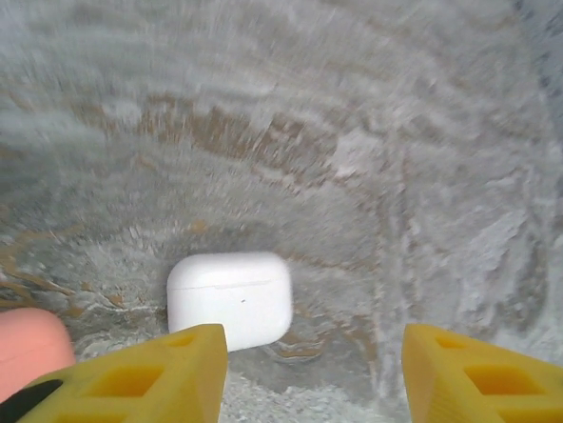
To be in line with the pink case at <34, 337>, the fingertips should slide 92 mm to the left.
Along the tool axis, the pink case at <34, 337> sits beyond the tool tip by 22 mm.
From the viewpoint of this photo, the white charging case at <240, 292> is 171 mm away.
Taken left-right from the claw, the white charging case at <240, 292> is located 32 mm to the left.
